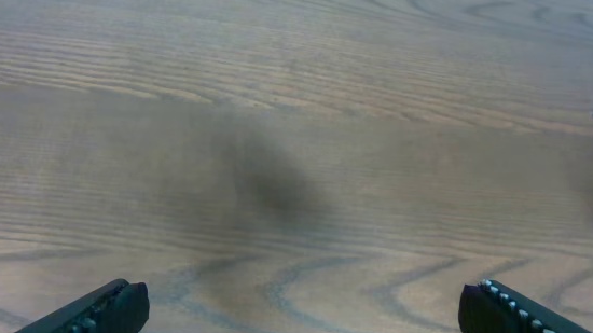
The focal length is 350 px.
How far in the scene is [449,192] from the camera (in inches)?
16.06

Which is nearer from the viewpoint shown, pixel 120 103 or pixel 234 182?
pixel 234 182

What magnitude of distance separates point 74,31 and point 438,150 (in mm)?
475

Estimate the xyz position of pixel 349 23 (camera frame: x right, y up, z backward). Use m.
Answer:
(0.080, 0.213, -0.524)

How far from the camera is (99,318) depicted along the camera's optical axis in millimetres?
73

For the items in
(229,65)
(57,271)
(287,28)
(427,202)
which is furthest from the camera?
(287,28)

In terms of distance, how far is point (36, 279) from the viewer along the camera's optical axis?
0.31 m

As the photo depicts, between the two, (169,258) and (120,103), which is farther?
(120,103)

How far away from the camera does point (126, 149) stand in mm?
377

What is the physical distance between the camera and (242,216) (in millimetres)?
360

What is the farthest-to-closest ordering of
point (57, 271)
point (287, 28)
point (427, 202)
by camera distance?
1. point (287, 28)
2. point (427, 202)
3. point (57, 271)

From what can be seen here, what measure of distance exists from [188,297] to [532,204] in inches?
16.03

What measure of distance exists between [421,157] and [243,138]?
21.6 cm

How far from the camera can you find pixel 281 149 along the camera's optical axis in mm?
404

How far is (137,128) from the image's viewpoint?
1.283 ft

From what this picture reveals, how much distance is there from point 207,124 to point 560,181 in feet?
1.48

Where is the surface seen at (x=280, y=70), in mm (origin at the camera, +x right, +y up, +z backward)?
(-20, 124, -461)

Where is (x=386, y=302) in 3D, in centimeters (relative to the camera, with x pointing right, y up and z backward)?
(8.9, -13.4, -33.8)

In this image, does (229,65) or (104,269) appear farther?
(229,65)

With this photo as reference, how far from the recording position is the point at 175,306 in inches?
12.25

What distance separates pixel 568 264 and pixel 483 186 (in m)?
0.13

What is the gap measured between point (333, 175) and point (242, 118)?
127 mm

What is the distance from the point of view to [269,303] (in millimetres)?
323
